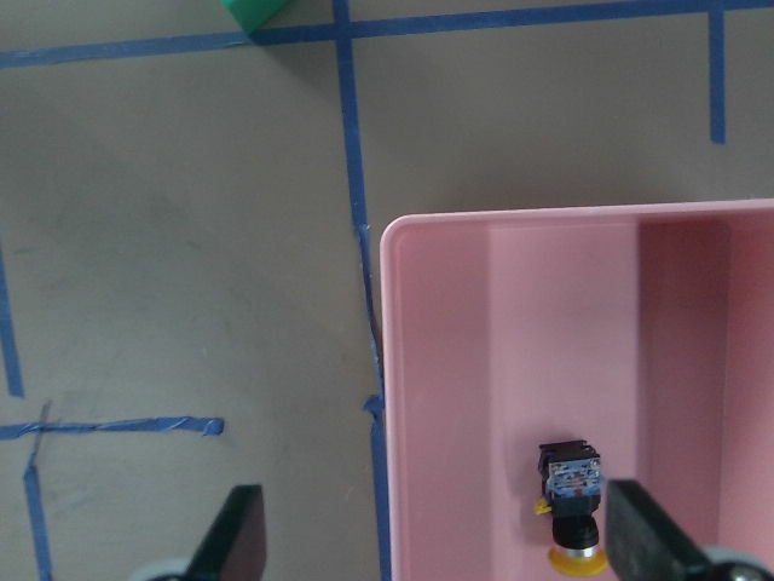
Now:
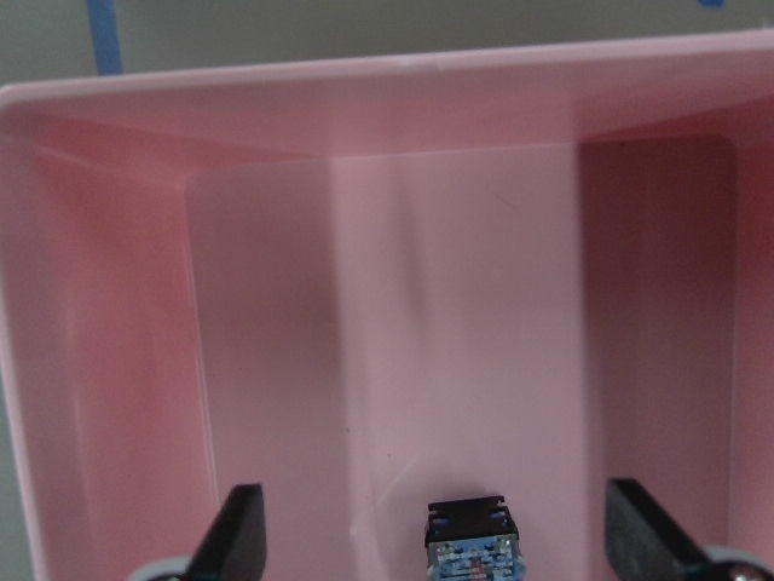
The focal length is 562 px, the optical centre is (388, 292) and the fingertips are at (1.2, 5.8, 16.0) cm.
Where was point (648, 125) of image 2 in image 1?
[682, 217]
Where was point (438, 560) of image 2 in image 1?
[553, 474]
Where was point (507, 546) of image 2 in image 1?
[595, 465]
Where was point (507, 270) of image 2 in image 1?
[592, 300]
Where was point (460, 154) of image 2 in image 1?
[566, 228]
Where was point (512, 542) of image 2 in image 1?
[597, 463]
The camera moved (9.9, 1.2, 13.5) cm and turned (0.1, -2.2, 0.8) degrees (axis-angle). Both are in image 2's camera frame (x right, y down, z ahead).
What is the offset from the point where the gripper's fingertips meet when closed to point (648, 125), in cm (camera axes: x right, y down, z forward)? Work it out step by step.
Match in image 1: (682, 217)
Lens distortion: small
Corrected for the turn = (682, 217) rotated by (-0.1, 2.2, -0.8) degrees = (709, 212)
Parallax in y = 212 - 125 = 87 px
Pixels from centre = 212 - 292 = -80 px
Depth = (focal length * move down - pixels from centre * move ahead) / parallax = (562 * 1.2 - (-80) * 13.5) / 87 = (674.4 - (-1080)) / 87 = 1754.4 / 87 = 20.2 cm
Right of the camera = (x - centre x) * depth / focal length = (648 - 388) * 20.2 / 562 = 9.3 cm
Down from the camera = (y - centre y) * depth / focal length = (125 - 292) * 20.2 / 562 = -6.0 cm
Offset = (right, down, depth) - fingertips = (9.3, -6.0, 20.2) - (1.2, 5.8, 16.0) = (8.1, -11.8, 4.2) cm
Would closing now pinch that exact spot? no
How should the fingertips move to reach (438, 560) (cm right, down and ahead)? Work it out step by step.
Match in image 1: (553, 474)
Lens distortion: small
Corrected for the turn = (553, 474) rotated by (-0.1, 2.2, -0.8) degrees = (579, 475)
Parallax in x = 579 - 438 = 141 px
Pixels from centre = 579 - 388 = 191 px
Depth = (focal length * move right - pixels from centre * move ahead) / parallax = (562 * 9.9 - 191 * 13.5) / 141 = (5563.8 - 2578.5) / 141 = 2985.3 / 141 = 21.2 cm
Right of the camera = (x - centre x) * depth / focal length = (438 - 388) * 21.2 / 562 = 1.9 cm
Down from the camera = (y - centre y) * depth / focal length = (560 - 292) * 21.2 / 562 = 10.1 cm
Offset = (right, down, depth) - fingertips = (1.9, 10.1, 21.2) - (1.2, 5.8, 16.0) = (0.7, 4.3, 5.2) cm
Would closing now pinch that exact spot? no
